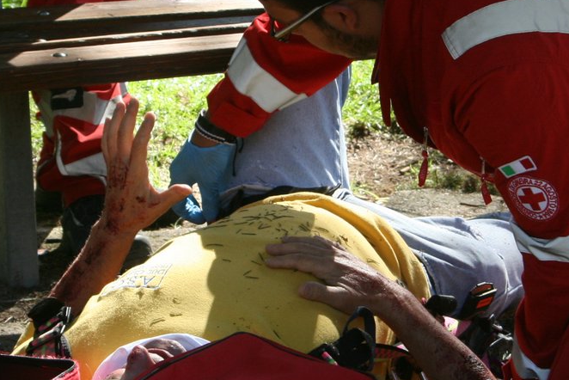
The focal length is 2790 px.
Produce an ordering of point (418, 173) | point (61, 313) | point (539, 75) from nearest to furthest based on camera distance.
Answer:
point (539, 75) → point (61, 313) → point (418, 173)

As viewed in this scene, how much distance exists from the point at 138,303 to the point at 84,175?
8.25 ft

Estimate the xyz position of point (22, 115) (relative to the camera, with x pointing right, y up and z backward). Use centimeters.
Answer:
(-70, 20, -746)

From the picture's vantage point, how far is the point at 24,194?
7578 mm

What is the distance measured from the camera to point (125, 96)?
837cm

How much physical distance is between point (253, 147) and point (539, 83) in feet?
6.89

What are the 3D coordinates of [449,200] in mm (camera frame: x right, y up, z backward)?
(538, -35, -9073)

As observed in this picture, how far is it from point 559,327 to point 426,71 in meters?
0.79

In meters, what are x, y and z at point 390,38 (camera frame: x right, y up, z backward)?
(0.20, 0.28, -5.18)

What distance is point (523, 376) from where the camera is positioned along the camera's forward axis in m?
5.92

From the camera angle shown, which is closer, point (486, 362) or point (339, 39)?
point (339, 39)

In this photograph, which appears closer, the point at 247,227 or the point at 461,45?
the point at 461,45

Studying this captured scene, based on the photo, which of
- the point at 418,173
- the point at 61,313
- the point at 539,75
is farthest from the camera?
the point at 418,173

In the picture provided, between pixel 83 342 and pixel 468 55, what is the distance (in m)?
1.08

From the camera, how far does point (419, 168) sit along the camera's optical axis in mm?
9455

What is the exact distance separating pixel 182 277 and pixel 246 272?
142mm

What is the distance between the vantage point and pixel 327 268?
5695mm

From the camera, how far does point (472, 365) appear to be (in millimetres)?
5842

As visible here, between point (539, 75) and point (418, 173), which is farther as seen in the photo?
point (418, 173)

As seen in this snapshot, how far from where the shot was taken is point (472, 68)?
16.4 ft

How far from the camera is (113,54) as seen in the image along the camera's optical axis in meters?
7.12

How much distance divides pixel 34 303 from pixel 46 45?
2.50 ft

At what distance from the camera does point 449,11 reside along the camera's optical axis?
5.04m
